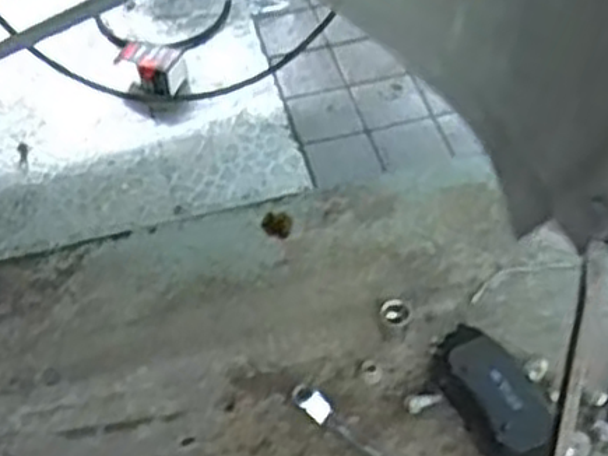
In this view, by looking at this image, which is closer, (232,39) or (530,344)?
(530,344)

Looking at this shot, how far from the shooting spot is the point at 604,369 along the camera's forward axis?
0.85m

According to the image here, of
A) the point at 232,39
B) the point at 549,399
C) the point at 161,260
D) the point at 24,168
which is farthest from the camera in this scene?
the point at 232,39

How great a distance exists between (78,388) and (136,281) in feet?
0.41

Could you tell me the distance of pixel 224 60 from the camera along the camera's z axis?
2181mm

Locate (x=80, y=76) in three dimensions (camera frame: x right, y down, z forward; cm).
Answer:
(-51.1, -34.7, 212.1)

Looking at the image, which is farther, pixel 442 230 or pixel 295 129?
pixel 295 129

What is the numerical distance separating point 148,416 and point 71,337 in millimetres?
121

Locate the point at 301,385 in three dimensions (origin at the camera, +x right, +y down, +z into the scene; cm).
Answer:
(-0.3, 14.3, 84.4)

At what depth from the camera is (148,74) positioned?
6.879 feet

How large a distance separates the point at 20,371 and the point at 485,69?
0.57m

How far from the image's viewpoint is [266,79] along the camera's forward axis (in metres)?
2.16

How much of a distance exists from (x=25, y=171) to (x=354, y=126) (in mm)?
723

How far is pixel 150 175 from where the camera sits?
6.569 feet

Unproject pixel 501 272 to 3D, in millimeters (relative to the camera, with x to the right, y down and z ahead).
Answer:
(194, 43, 922)

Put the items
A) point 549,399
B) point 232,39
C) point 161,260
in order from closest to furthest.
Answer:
point 549,399 < point 161,260 < point 232,39

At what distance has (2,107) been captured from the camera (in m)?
2.11

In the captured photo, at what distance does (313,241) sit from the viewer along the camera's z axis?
0.95m

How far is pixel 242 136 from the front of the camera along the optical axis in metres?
2.05

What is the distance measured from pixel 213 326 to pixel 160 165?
1.17 meters

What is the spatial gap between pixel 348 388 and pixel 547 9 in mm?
500

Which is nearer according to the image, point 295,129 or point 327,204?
point 327,204

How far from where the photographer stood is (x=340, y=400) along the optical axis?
838 millimetres
